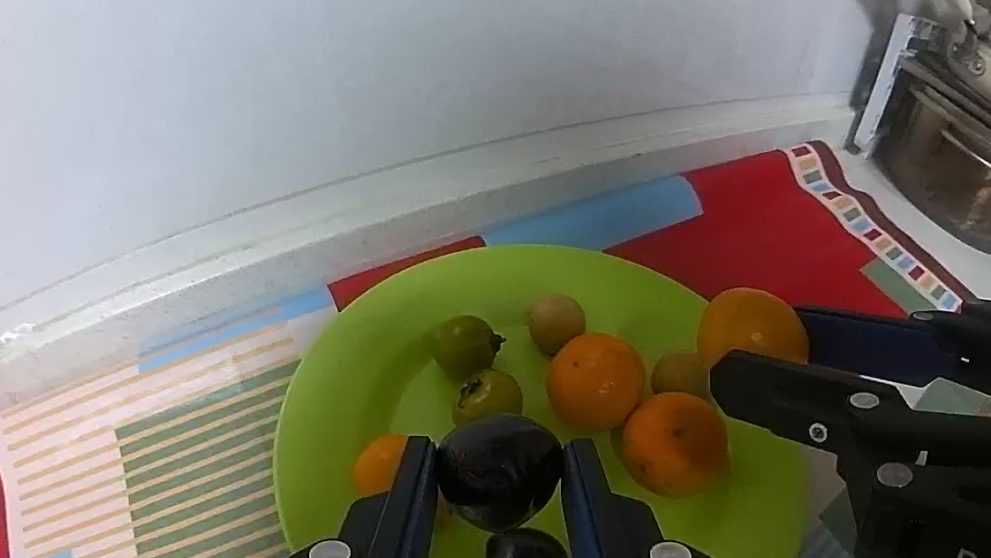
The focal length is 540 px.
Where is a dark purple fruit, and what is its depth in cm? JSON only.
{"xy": [500, 470], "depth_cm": 10.6}
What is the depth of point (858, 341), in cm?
13.4
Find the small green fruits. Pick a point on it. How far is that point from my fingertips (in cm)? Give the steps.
Where the fingertips would meet: at (498, 456), depth ≈ 13.1 cm
Small green fruits: at (466, 343), depth ≈ 22.7 cm
Forward = object depth − fingertip depth = 22.7 − 13.1 = 9.6 cm
Right of the fingertips ≈ -1.3 cm
Down from the fingertips ≈ -2.3 cm
Straight-line distance = √(forward² + right² + down²) = √(9.6² + (-1.3)² + (-2.3)²) = 10.0 cm
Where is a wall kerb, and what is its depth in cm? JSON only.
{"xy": [239, 264], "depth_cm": 23.3}
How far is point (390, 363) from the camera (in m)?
0.234
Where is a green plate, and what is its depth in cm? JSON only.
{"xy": [347, 386], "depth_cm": 22.1}
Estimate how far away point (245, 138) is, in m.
0.209
